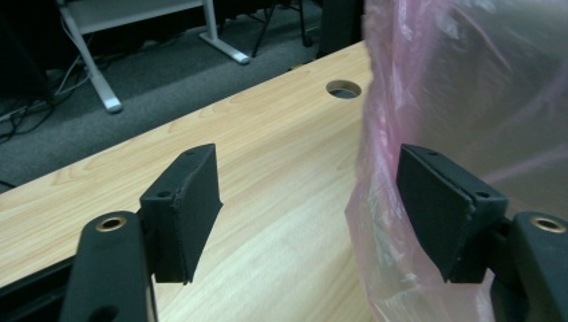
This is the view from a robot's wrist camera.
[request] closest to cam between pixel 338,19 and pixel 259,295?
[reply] pixel 259,295
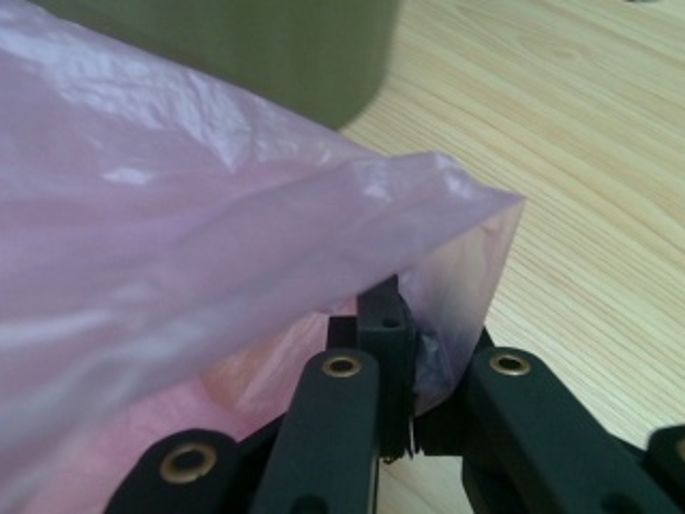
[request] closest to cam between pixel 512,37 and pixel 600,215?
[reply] pixel 600,215
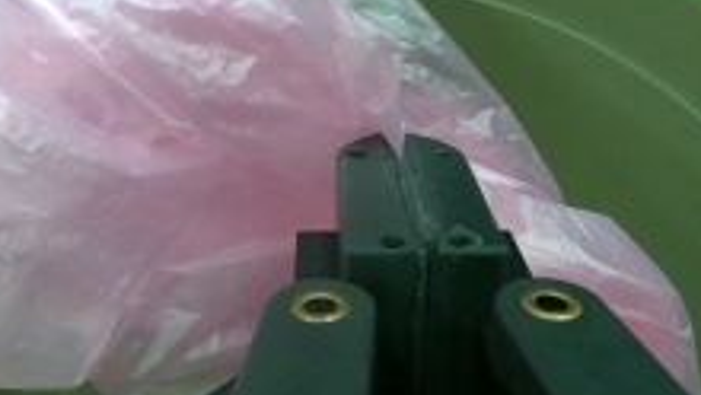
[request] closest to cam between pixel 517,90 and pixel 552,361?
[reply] pixel 552,361
